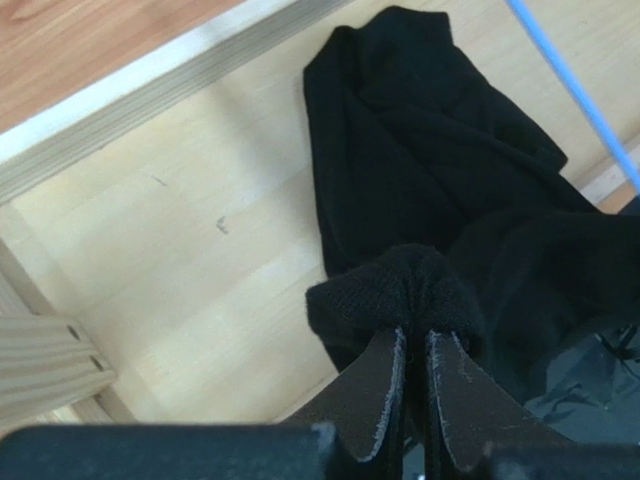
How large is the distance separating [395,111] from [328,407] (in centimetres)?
31.4

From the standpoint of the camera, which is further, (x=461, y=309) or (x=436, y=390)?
(x=461, y=309)

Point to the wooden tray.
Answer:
(171, 56)

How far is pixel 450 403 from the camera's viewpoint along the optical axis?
85mm

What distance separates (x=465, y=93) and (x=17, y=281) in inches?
12.09

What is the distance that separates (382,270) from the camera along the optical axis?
13.6cm

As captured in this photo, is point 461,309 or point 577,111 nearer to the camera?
point 461,309

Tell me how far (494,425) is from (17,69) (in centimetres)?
41.9

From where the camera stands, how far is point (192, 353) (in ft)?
1.273

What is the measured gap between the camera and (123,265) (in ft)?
1.288

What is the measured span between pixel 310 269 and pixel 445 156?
0.116 m

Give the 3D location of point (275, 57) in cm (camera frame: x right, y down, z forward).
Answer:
(-2.9, -12.6, 42.0)

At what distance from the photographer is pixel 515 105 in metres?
0.398

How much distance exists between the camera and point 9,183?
1.215 feet

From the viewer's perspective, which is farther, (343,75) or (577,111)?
(577,111)

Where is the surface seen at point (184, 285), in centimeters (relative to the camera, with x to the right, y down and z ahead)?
(-8.4, 2.9, 39.4)

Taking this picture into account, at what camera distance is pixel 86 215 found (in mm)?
396

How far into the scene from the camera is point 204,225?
15.76 inches
